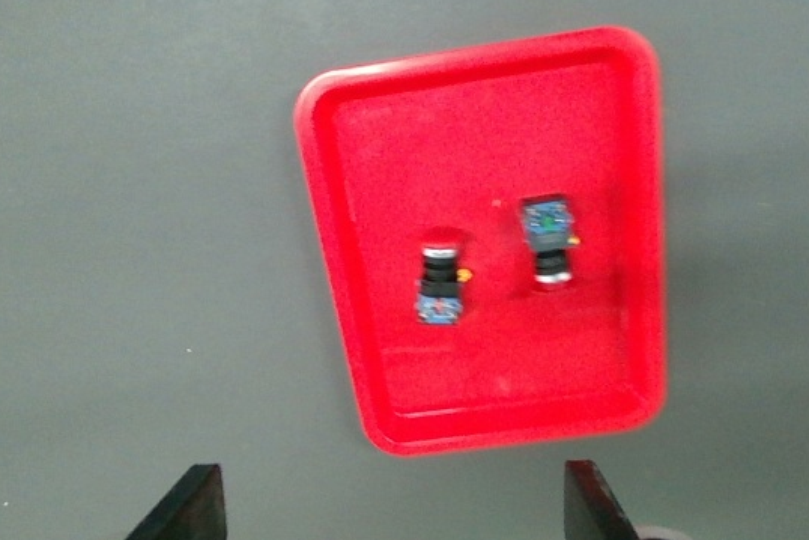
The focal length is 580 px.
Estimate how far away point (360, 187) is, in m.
0.468
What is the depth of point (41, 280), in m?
0.502
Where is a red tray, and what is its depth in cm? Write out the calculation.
Pixel: (420, 145)
Edge pixels: (469, 48), (527, 441)
Size in the image = sqrt((527 - 469)^2 + (441 - 48)^2) = 397 px
Actual size ≈ 33.1 cm
Depth = focal length * actual size / size in the image = 580 * 33.1 / 397 = 48.4 cm
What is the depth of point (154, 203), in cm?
47.8
